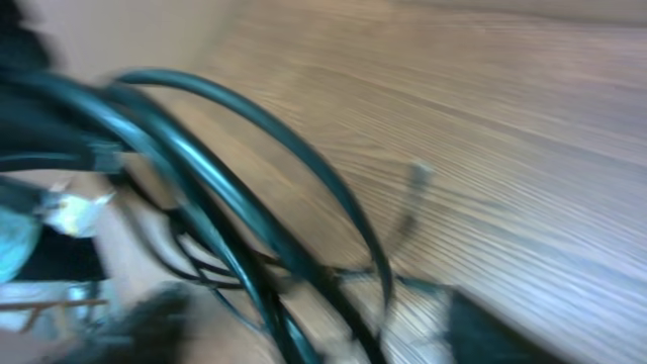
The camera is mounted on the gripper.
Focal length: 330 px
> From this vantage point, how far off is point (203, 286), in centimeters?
~57.8cm
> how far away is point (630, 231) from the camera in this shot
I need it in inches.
~12.1in
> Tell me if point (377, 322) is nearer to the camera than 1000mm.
yep
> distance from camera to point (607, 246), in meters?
~0.313m
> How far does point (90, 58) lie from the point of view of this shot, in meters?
~0.753m
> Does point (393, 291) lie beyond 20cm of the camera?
yep
